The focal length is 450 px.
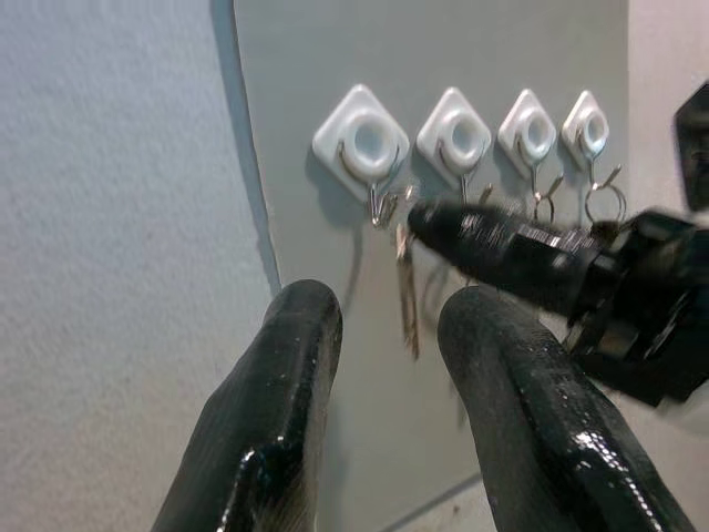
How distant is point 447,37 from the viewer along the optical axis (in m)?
0.24

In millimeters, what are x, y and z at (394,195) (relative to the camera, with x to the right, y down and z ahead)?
(17, -34, 225)

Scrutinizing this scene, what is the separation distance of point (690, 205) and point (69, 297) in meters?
0.21

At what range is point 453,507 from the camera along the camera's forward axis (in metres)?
0.27

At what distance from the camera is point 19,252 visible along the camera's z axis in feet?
0.49

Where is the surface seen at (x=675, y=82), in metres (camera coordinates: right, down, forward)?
(0.265, -0.154, 0.378)

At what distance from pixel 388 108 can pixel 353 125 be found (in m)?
0.03

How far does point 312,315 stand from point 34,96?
0.14 metres

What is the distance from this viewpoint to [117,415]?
0.554 ft

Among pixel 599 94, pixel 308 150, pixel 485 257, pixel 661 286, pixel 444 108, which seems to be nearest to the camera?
pixel 661 286

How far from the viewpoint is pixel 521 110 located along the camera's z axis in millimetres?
267

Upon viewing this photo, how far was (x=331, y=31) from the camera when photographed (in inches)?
7.91

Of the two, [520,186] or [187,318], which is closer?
[187,318]

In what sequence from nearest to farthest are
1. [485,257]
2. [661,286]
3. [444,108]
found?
[661,286] → [485,257] → [444,108]

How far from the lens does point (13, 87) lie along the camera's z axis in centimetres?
14.8

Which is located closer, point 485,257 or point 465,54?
point 485,257

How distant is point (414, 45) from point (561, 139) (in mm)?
127

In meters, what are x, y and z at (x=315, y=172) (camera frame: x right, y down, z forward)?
(-0.020, -0.041, 0.203)

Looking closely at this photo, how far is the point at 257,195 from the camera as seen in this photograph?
0.19 metres

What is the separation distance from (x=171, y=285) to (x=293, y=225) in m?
0.06

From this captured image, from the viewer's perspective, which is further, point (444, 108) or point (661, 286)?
point (444, 108)

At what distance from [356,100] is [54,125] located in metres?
0.12

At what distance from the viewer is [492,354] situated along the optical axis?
76 millimetres
